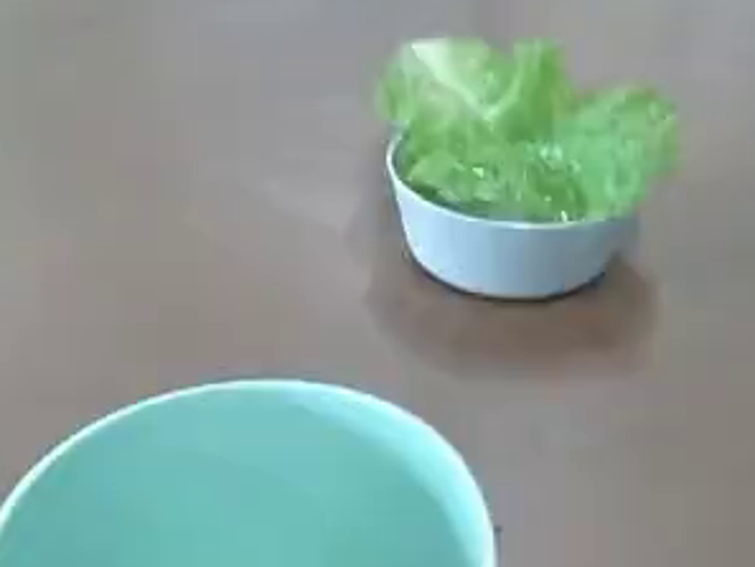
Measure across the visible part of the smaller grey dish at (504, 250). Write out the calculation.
Physical size ≈ 9.8 cm
Edges: (394, 203), (605, 270)
Apparent size = √((605 - 394)² + (270 - 203)²) = 221 px
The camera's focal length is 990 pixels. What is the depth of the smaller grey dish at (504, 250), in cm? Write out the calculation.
Depth = focal length × physical size / apparent size = 990 × 9.8 / 221 = 43.9 cm
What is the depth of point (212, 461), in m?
0.149
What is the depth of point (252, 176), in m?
0.534
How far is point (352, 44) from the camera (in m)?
0.676
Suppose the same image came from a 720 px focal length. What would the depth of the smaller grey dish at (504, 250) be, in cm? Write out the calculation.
Depth = focal length × physical size / apparent size = 720 × 9.8 / 221 = 31.9 cm
